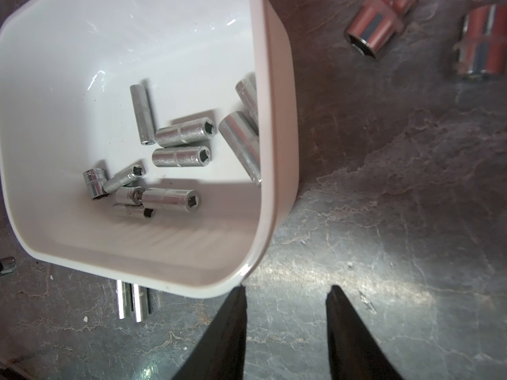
Compute the displacement from the fingertips to the slim socket @ [180, 156] in the end-effector frame. Use a full sentence.
For the tool tip to get to the slim socket @ [180, 156], move it 81 millimetres left, 16 millimetres up and 103 millimetres forward.
Am I, at my fingertips, closer than 500 millimetres to the short socket @ [94, 176]?
Yep.
